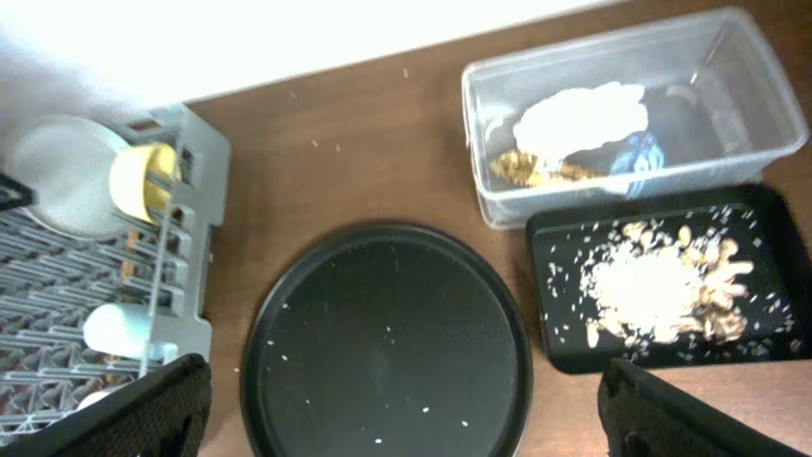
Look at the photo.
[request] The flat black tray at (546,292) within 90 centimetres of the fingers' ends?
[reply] Yes.
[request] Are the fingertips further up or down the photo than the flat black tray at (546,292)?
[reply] Down.
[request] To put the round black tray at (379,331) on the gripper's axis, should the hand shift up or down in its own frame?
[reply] Down.
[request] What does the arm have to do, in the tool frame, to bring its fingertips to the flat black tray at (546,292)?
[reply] Right: 16.9 centimetres; down: 20.3 centimetres; forward: 34.3 centimetres.
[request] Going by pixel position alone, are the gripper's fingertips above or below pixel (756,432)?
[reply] Above.
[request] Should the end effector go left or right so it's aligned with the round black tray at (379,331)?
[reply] Left.
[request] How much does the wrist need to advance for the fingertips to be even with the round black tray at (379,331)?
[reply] 34.6 centimetres.
